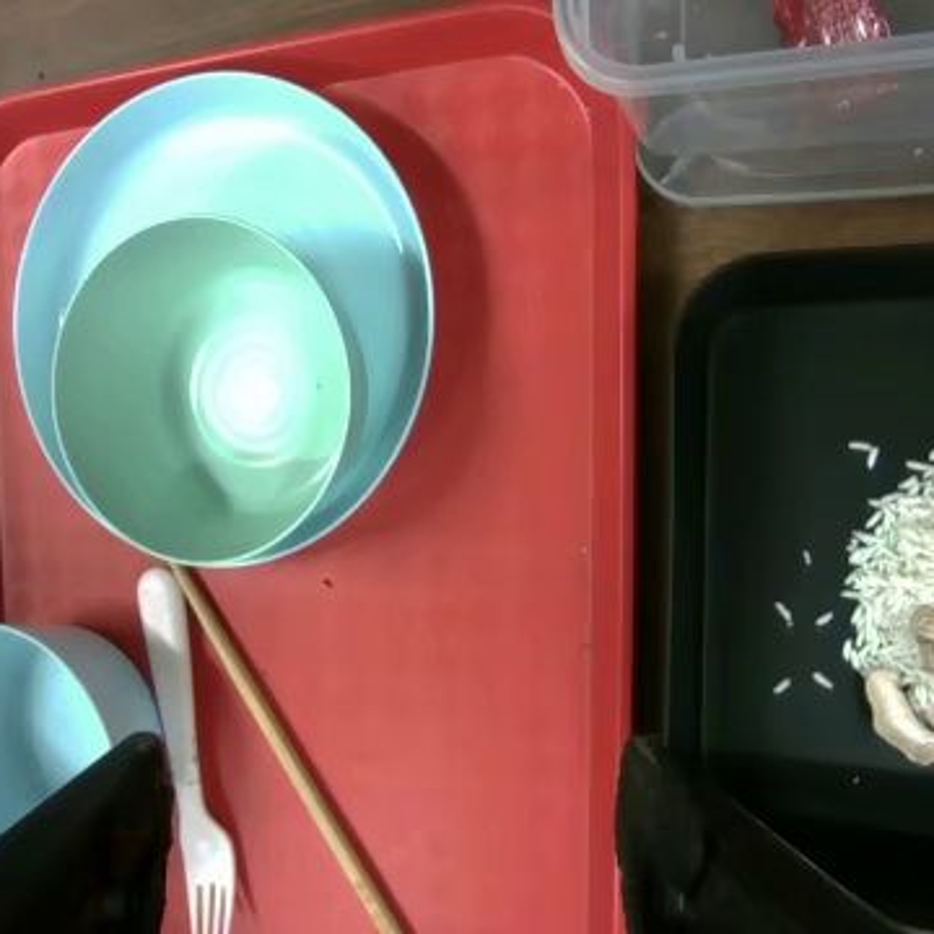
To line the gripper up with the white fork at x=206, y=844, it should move 80 millimetres to the left and 222 millimetres down.
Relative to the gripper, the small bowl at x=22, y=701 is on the left.
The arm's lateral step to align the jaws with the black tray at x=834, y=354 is 136 millimetres to the right.
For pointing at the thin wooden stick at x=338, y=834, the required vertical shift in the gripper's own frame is down.
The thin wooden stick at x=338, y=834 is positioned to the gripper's left.
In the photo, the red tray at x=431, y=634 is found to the right of the gripper.
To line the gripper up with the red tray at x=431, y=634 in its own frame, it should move 14 millimetres to the right and 118 millimetres down.
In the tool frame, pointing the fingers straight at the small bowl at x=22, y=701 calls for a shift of 173 millimetres to the left and 190 millimetres down.
